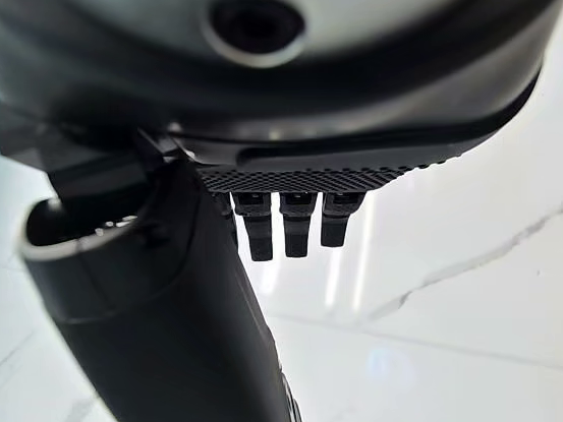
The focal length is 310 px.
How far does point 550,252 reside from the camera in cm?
31.9

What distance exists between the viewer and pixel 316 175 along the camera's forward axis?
7.4 cm

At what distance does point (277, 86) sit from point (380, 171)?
4.1cm

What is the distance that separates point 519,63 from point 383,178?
42 mm

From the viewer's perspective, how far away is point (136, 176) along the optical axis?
4.7 cm

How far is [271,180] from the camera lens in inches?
3.02

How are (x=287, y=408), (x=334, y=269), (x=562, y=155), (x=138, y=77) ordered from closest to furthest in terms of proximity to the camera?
(x=138, y=77)
(x=287, y=408)
(x=562, y=155)
(x=334, y=269)

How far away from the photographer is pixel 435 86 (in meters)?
0.048

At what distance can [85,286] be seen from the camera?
46 mm

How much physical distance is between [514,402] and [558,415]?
0.036 metres

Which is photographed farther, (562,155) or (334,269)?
(334,269)

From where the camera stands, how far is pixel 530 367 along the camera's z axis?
0.303 metres

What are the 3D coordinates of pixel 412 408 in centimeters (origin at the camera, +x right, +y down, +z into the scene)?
(15.6, 23.5, 35.0)

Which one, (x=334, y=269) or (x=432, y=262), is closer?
(x=432, y=262)

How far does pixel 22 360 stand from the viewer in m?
0.575

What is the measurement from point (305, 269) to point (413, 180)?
0.199 m

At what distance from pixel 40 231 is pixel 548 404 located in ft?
1.404

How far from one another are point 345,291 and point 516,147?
0.267 meters

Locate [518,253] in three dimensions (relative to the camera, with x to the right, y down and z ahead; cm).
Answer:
(26.0, 4.7, 33.4)

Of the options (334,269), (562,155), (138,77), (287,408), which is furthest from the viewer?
(334,269)

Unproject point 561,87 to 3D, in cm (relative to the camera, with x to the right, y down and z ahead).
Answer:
(30.8, -13.5, 34.3)

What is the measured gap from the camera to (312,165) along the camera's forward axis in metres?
0.065

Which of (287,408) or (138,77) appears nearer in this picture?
(138,77)
